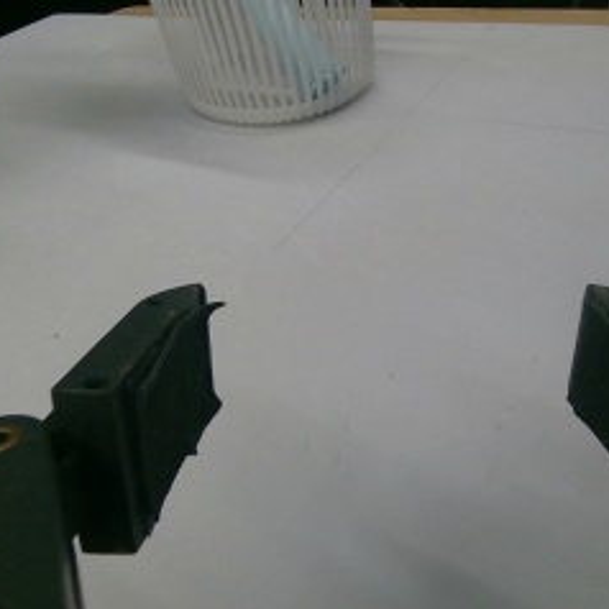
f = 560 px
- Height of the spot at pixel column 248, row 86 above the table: 2.6 cm
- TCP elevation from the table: 5.6 cm
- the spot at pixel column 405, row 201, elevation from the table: 0.0 cm
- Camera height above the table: 13.8 cm
